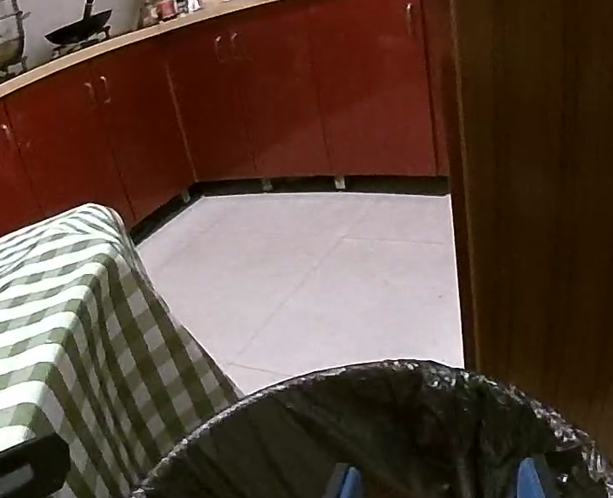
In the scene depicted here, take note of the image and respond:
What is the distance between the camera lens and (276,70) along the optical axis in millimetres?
1778

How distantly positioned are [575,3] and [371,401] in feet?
1.100

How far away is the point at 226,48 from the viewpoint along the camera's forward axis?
5.995 ft

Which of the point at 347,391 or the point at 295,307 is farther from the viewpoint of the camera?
the point at 295,307

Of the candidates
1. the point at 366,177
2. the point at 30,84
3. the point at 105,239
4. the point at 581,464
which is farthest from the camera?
the point at 366,177

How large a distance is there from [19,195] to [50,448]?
1619 millimetres

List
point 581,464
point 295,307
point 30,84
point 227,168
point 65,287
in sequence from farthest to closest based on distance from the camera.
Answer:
point 227,168 → point 30,84 → point 295,307 → point 65,287 → point 581,464

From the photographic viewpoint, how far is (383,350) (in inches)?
44.24

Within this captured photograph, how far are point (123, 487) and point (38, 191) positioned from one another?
5.101ft

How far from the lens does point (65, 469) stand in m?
0.139

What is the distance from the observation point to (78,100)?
165.6 centimetres

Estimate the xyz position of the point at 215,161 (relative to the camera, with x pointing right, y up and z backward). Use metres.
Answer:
(-0.381, 0.363, -2.117)

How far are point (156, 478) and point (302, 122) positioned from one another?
1705mm

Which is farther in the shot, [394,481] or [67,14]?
[67,14]

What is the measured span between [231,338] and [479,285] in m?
0.886

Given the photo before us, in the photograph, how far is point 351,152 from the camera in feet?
5.942

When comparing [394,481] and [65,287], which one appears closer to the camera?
[394,481]

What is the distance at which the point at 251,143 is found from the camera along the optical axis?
1989 mm

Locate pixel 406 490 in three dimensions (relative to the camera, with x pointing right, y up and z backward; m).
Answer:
(0.051, -0.129, -0.256)

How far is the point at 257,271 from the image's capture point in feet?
5.148

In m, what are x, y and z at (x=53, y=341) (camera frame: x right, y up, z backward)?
(-0.131, -0.039, -0.242)

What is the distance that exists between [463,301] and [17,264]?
1.456ft

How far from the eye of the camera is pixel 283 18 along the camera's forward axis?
166.6 cm
